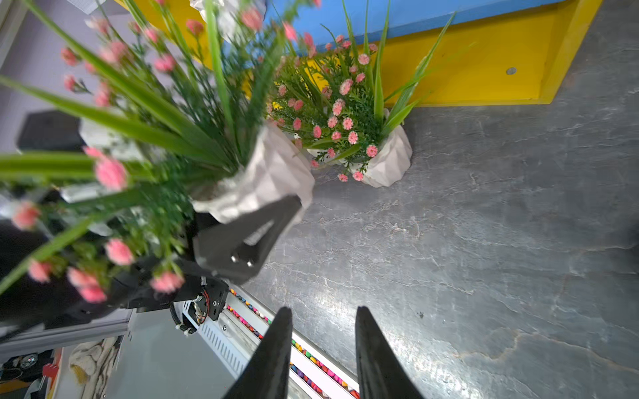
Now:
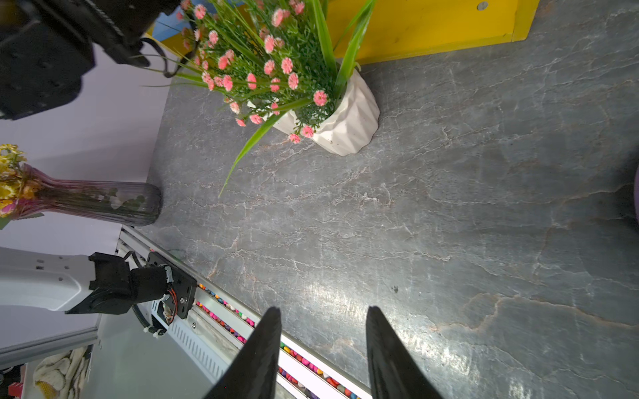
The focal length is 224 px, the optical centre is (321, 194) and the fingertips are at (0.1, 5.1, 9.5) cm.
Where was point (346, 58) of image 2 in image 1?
[394, 117]
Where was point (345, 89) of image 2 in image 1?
[388, 137]
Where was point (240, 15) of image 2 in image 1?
[310, 79]
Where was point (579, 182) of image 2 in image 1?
[596, 236]
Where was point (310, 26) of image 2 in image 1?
[367, 92]
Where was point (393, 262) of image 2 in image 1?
[420, 290]
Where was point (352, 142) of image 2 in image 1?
[388, 178]
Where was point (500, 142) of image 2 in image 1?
[523, 192]
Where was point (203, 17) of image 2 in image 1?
[279, 76]
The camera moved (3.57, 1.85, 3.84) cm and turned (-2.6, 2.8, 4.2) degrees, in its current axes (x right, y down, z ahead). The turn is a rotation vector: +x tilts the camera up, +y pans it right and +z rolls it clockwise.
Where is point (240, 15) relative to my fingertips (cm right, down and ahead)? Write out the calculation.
Match in image 1: (310, 79)
Lens distortion: small
With the camera's turn undone = (310, 79) rotated by (2.6, -2.8, -4.2) degrees = (290, 67)
Disparity in y = 67 - 15 = 52 px
Pixels from centre = 67 - 194 = -127 px
Depth = (focal length * move down - pixels from centre * move ahead) / disparity = (224 * 1.85 - (-127) * 3.84) / 52 = (414.4 - (-487.68)) / 52 = 902.08 / 52 = 17.3 cm
Right of the camera ≈ -6.3 cm
Down from the camera ≈ -12.9 cm
Offset = (right, down, depth) - fingertips = (-6.3, -12.9, 17.3) - (0.1, 5.1, 9.5) = (-6.4, -18.0, 7.8) cm
Between the fingers? no
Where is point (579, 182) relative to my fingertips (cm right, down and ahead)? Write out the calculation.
Match in image 1: (596, 236)
Lens distortion: small, but non-square pixels can throw off triangulation
Estimated depth ≈ 18.9 cm
Right of the camera ≈ 21.9 cm
Down from the camera ≈ -0.9 cm
Offset = (right, down, depth) - fingertips = (21.9, -0.9, 18.9) - (0.1, 5.1, 9.5) = (21.8, -6.0, 9.4) cm
Between the fingers? no
